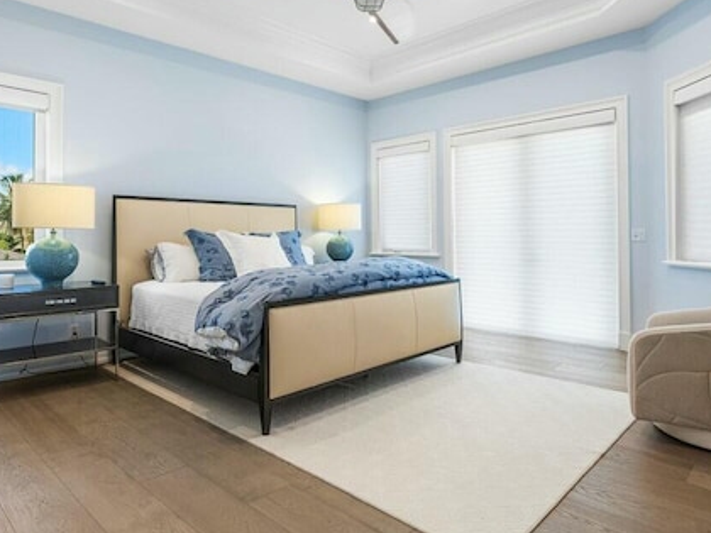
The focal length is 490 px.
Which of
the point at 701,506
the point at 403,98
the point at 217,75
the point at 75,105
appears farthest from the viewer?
the point at 403,98

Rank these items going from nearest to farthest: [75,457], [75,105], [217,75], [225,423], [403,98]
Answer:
1. [75,457]
2. [225,423]
3. [75,105]
4. [217,75]
5. [403,98]

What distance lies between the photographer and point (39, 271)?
3.43m

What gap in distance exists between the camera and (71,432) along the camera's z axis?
2.67 m

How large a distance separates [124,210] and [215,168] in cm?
106

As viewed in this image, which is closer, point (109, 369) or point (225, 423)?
point (225, 423)

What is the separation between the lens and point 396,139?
6.06m

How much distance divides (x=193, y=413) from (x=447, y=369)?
189 cm

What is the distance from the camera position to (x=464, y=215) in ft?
18.2

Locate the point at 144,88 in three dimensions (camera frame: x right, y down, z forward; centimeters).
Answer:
(-186, -157, 428)

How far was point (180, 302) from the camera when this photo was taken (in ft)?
10.9

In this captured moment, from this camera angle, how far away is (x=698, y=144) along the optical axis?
3.67m

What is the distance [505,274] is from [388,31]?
2.91 meters

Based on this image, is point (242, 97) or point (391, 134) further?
point (391, 134)

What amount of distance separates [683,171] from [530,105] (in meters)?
1.58

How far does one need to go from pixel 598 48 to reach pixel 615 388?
304 centimetres

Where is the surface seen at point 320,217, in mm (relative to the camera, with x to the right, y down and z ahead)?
(-402, -573, 5658)

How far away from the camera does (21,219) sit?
3.27 meters

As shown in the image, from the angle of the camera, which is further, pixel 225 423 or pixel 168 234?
pixel 168 234

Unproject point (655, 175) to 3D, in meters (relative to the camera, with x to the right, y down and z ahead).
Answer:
(2.51, -0.77, 4.08)

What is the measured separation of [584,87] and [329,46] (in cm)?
256

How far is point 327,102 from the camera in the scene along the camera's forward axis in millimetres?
5930

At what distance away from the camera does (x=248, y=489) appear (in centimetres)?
206
